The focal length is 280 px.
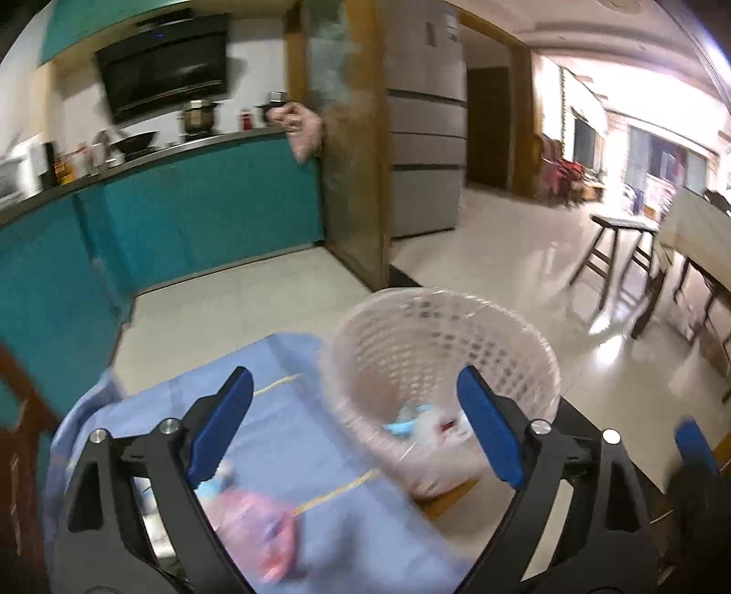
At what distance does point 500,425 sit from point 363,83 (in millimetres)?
1179

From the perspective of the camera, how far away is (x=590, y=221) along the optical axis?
249.0 cm

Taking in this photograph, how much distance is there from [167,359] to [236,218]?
86.5 cm

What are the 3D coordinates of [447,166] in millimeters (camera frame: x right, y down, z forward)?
(637, -882, 1715)

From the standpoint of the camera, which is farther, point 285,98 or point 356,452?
point 285,98

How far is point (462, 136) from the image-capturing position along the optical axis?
1645mm

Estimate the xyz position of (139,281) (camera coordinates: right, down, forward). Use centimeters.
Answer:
(-126.8, -7.8, 130.4)

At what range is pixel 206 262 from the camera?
1.48m

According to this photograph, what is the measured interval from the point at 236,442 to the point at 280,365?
0.12 meters

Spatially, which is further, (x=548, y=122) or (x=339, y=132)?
(x=548, y=122)

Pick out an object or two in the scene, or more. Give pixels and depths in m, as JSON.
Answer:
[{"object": "white lattice trash basket", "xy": [526, 366], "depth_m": 0.308}, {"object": "pink wrapper", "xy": [256, 526], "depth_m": 0.142}, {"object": "blue cloth", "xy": [293, 439], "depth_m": 0.253}]

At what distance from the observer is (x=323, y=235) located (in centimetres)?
174.6

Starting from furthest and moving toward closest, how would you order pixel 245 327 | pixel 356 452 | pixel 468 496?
pixel 245 327, pixel 468 496, pixel 356 452

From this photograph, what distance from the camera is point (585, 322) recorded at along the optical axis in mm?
1016

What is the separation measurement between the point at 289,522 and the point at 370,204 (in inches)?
43.71

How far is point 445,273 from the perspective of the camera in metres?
1.45

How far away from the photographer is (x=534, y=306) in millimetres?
1159

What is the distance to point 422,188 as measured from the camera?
1.72 meters
